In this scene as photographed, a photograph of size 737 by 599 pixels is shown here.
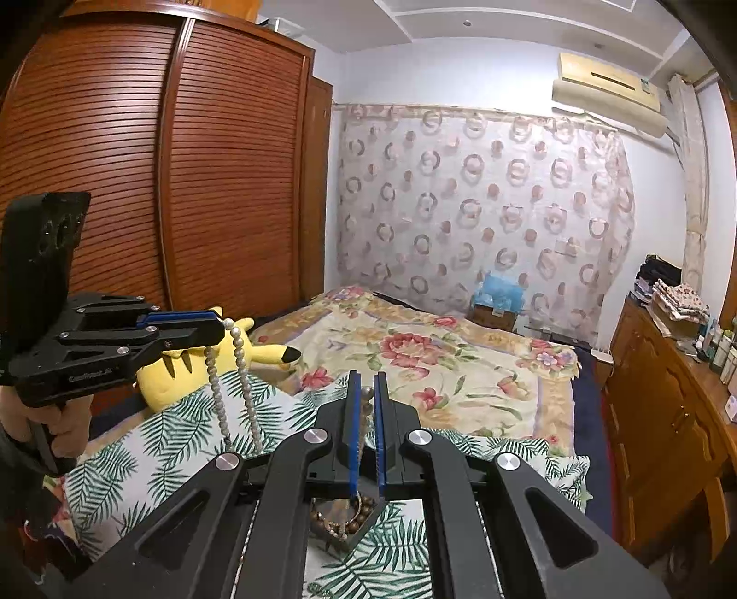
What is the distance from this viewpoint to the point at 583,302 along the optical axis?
5.109ft

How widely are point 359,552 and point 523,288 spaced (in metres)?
1.976

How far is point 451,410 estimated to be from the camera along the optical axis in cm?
85.1

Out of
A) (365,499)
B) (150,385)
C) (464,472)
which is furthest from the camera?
(150,385)

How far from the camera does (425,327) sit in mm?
1378

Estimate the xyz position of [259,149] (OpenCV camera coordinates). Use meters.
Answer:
(-0.466, -0.698, 1.020)

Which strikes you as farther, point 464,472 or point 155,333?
point 155,333

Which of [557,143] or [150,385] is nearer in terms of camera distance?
[150,385]

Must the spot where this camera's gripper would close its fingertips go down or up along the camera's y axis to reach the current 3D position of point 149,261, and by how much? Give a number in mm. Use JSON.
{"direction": "up", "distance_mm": 212}

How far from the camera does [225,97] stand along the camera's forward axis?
0.764m

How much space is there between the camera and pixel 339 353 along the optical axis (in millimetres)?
1137

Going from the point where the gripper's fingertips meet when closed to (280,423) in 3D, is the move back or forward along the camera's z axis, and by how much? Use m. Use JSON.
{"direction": "forward", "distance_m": 0.303}

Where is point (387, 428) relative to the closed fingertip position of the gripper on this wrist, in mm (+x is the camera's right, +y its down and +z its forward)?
(5, 1, -44)

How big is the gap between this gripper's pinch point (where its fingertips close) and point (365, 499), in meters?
0.262

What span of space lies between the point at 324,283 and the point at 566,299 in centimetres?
205.3

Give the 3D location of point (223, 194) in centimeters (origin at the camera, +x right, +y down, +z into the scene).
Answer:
(-56.6, -46.0, 95.2)

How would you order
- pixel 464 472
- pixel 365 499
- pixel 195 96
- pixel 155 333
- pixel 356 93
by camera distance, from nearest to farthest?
pixel 464 472, pixel 155 333, pixel 365 499, pixel 195 96, pixel 356 93

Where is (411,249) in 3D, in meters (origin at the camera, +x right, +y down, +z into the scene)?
(0.342, -0.474, 2.131)

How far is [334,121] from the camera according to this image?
2039 millimetres

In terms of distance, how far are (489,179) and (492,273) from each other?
2.221ft

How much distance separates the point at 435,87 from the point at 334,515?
2.386 m

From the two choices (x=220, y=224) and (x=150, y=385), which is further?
(x=220, y=224)

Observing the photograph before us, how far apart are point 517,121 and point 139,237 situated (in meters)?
2.198

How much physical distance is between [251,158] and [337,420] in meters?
1.238

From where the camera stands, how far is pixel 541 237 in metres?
1.635

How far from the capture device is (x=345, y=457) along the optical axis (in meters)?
0.074

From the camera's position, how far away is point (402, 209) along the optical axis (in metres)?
2.050
